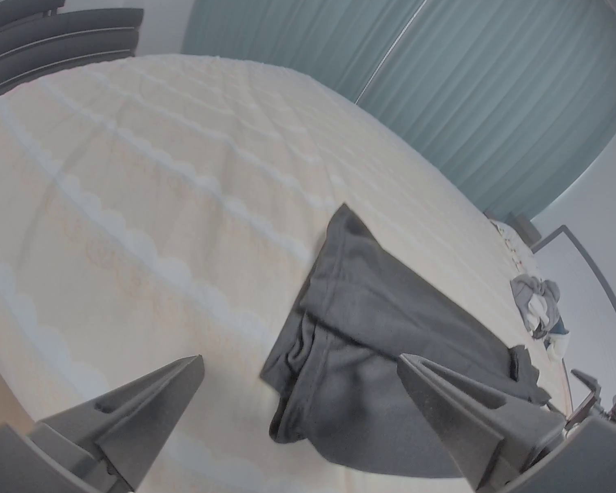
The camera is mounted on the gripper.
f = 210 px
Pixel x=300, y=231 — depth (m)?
Looking through the camera, pixel x=300, y=231 is about 0.188 meters away.

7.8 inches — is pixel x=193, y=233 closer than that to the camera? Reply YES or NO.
YES.

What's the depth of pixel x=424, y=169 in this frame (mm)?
Along the camera's viewing axis, pixel x=424, y=169 is 794 millimeters out.

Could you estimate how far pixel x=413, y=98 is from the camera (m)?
The z-distance from the camera to pixel x=413, y=98 is 1.181 meters.

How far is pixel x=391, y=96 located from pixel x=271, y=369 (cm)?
Pixel x=271, y=369 lies at a distance from pixel x=391, y=96 of about 167.4 centimeters.

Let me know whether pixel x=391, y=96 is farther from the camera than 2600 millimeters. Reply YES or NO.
NO.

